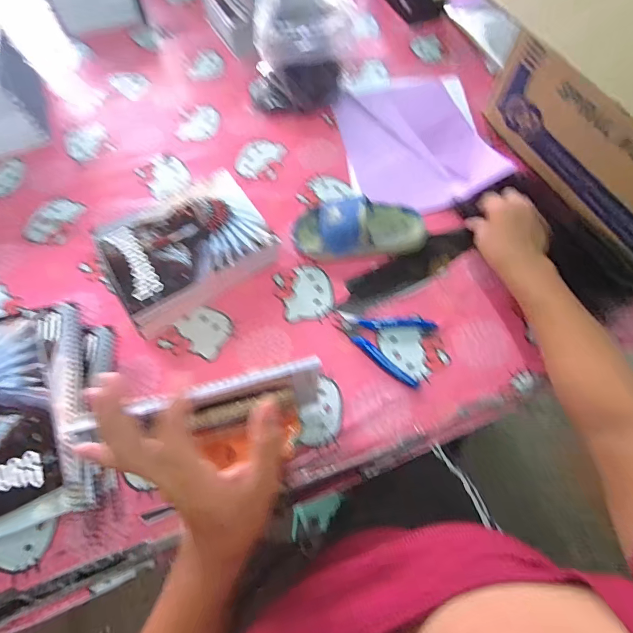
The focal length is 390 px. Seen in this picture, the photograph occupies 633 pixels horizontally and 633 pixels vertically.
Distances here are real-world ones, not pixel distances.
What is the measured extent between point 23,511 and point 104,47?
815mm

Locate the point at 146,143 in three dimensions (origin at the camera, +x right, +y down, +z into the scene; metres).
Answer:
(-0.278, -0.282, 0.627)

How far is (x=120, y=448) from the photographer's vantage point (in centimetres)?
23.1

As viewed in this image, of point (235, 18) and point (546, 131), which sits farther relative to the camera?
point (235, 18)

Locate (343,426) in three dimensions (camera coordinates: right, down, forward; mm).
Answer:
(30, 123, 443)

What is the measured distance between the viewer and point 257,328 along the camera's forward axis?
49.7cm

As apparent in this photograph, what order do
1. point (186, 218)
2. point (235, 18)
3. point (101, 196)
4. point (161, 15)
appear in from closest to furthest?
point (186, 218)
point (101, 196)
point (235, 18)
point (161, 15)

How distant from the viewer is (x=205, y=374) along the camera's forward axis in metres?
0.466

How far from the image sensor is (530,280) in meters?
0.433

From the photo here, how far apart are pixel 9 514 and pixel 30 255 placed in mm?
350

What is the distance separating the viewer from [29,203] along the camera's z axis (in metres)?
0.577

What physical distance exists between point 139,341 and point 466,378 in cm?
39.7

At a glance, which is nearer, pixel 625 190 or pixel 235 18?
pixel 625 190

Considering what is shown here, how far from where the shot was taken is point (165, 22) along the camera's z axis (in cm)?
77.7

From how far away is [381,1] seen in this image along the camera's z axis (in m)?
0.794

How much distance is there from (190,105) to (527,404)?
685 millimetres

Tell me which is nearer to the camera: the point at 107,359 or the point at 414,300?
the point at 107,359

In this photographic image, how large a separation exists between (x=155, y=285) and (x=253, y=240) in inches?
5.18

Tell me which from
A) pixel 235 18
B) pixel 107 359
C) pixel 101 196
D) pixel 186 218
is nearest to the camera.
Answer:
pixel 107 359

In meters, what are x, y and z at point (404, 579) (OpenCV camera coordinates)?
(0.059, 0.176, 0.269)

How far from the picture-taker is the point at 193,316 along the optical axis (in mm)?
500

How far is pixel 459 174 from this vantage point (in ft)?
1.923

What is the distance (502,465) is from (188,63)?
100.7cm
